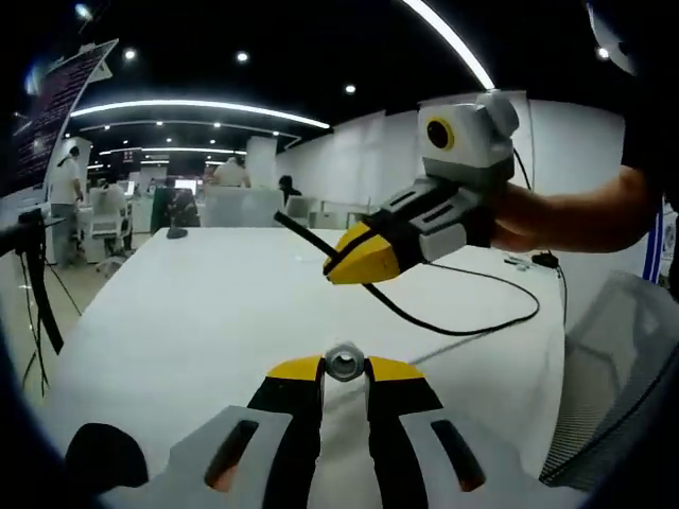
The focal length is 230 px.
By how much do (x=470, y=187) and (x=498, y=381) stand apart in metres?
0.207

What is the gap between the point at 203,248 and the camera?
21.66 inches

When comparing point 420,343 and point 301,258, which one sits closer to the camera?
point 420,343

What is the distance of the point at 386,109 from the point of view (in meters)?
3.360

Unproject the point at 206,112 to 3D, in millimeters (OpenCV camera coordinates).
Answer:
(-3161, -3306, 3669)

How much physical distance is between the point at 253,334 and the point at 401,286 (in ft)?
1.072

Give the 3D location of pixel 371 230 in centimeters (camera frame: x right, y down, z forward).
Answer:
(2.1, -1.9, 16.5)

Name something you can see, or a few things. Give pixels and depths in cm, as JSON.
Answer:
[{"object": "gland", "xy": [342, 362], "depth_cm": 11.8}]

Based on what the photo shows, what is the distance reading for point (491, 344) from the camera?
0.822 ft

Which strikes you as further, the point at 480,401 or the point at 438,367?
the point at 438,367

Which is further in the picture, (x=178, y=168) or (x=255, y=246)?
(x=178, y=168)

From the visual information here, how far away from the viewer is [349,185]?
13.883 feet

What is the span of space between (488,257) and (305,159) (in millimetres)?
5660

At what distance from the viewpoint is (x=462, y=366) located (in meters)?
0.207

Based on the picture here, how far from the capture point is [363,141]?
3898 mm

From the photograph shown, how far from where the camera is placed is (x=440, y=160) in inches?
6.12

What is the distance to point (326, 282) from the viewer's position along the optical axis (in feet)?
1.430

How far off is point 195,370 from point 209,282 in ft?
0.743
